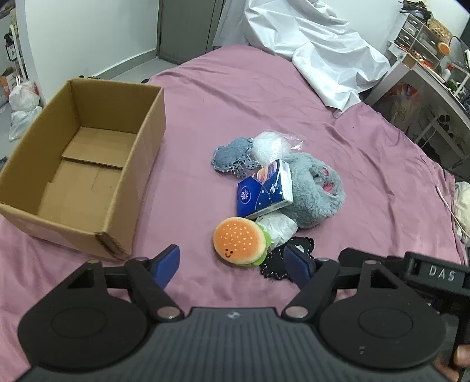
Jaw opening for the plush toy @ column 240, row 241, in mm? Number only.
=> 59
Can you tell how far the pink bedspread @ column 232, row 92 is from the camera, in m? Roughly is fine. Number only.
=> 0.41
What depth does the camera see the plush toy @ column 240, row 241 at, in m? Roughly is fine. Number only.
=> 0.22
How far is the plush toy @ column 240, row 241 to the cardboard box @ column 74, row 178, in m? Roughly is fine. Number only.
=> 0.24
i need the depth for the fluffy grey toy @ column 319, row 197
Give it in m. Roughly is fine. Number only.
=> 0.23
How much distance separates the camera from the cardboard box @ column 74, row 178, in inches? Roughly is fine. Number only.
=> 10
